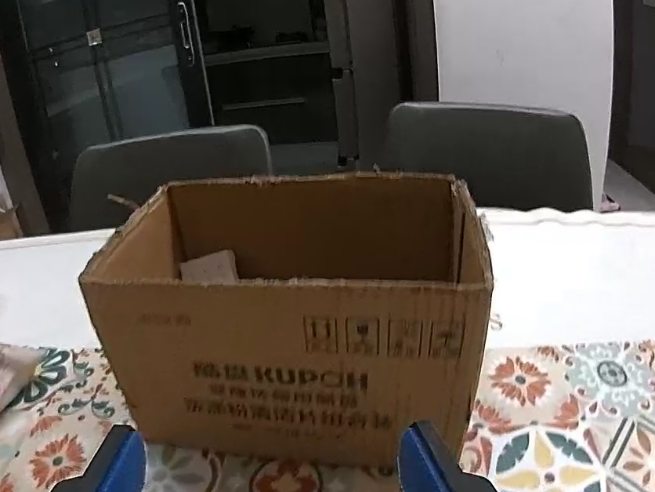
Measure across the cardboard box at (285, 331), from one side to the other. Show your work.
True size ≈ 20.1 cm
Edge pixels: (285, 178), (285, 457)
Size in the image = 457 − 178 = 279 px
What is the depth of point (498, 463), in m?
0.29
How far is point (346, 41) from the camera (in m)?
1.42
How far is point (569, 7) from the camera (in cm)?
100.3
